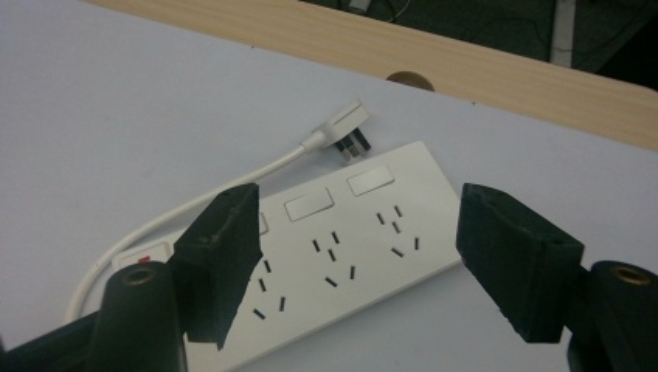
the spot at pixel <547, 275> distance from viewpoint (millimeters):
68
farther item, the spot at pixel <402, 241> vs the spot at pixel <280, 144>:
spot at pixel <280, 144>
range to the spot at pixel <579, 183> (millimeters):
256
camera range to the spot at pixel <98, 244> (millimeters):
225
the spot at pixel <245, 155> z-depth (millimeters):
257
